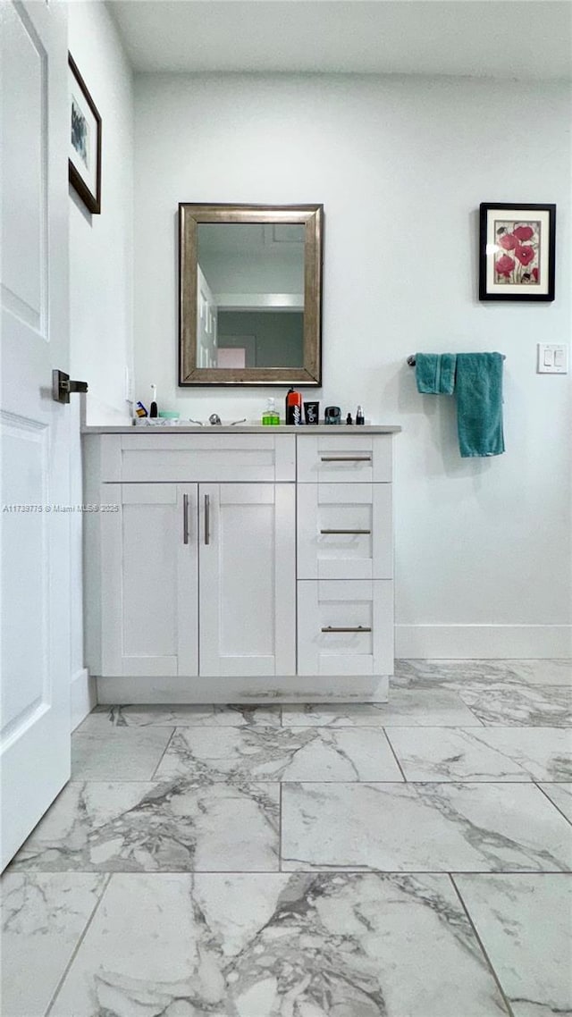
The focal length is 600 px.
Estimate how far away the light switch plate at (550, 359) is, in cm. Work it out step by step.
Endpoints: (552, 343), (552, 375)
True size ≈ 13.1 cm
Size in pixels = 375 − 343 = 32 px
Depth = focal length × true size ÷ size in pixels = 600 × 13.1 ÷ 32 = 245.6 cm
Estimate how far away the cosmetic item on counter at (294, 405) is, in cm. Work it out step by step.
Endpoints: (294, 390), (293, 425)
True size ≈ 13.3 cm
Size in pixels = √((294 − 293)² + (425 − 390)²) = 35 px
Depth = focal length × true size ÷ size in pixels = 600 × 13.3 ÷ 35 = 228.0 cm
